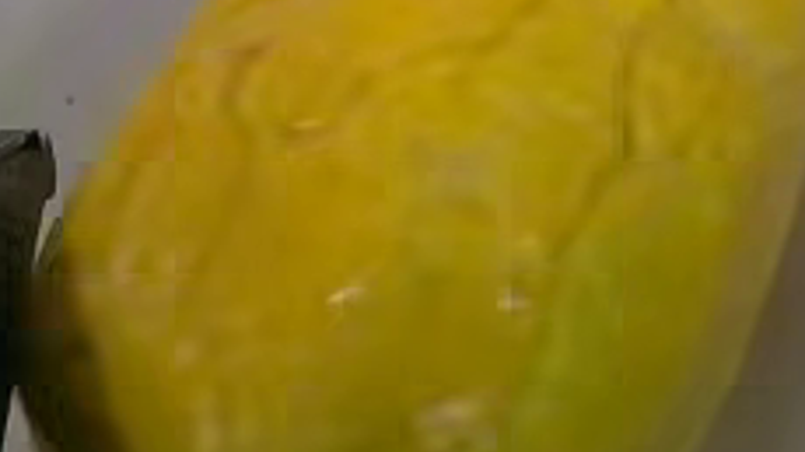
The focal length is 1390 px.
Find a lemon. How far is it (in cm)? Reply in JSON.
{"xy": [456, 215], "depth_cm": 7.7}
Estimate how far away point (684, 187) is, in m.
0.084
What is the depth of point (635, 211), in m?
0.081
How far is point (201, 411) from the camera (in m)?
0.076
